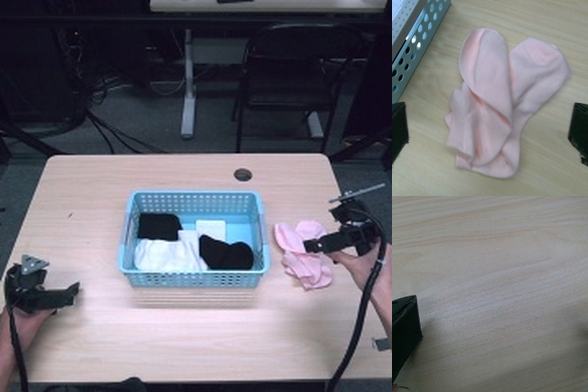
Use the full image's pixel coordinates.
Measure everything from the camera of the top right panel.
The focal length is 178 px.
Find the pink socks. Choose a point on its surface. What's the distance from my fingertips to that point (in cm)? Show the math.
Where the fingertips would meet: pixel (485, 108), depth ~ 11.2 cm
Pink socks: pixel (503, 98), depth ~ 21.4 cm
Ahead = object depth - fingertip depth = 21.4 - 11.2 = 10.2 cm
Right of the fingertips ~ 2.9 cm
Down from the fingertips ~ -0.6 cm
Straight-line distance = sqrt(ahead**2 + right**2 + down**2) = sqrt(10.2**2 + 2.9**2 + (-0.6)**2) = 10.6 cm
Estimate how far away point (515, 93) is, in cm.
21.3
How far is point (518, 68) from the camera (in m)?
0.220
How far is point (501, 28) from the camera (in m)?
0.236
